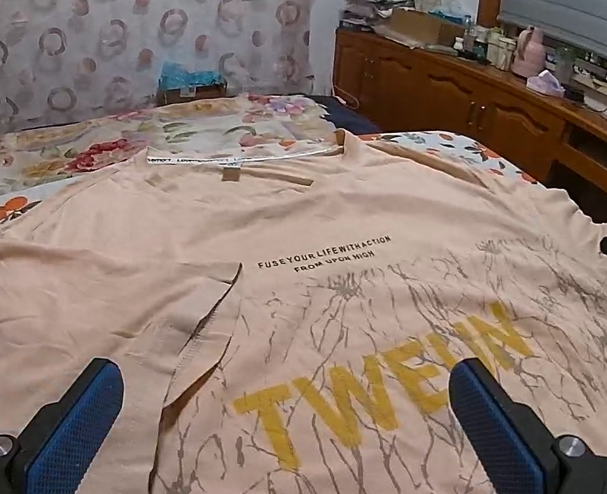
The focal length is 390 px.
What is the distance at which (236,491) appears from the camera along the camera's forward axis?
0.141 meters

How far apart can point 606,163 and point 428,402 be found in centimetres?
125.0

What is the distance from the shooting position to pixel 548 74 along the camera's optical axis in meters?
1.134

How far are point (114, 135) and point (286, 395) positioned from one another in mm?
1166

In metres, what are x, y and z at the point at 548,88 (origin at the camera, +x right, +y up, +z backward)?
(0.895, 0.573, -1.137)

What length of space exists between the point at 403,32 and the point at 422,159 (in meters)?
1.611

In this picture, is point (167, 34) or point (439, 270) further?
point (167, 34)

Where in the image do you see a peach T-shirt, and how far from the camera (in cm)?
[346,286], 24.9 cm

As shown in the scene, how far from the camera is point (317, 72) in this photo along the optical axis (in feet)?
7.049

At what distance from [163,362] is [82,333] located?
0.177 feet

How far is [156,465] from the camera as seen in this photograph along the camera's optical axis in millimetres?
145

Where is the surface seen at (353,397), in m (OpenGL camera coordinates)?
(0.025, -0.075, -0.186)

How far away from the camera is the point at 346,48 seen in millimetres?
2047

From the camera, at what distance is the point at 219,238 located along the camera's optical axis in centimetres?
27.7

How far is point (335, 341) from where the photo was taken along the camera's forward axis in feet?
0.700

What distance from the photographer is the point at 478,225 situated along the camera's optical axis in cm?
31.8

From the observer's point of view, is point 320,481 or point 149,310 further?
point 149,310

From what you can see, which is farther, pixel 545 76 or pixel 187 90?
pixel 187 90
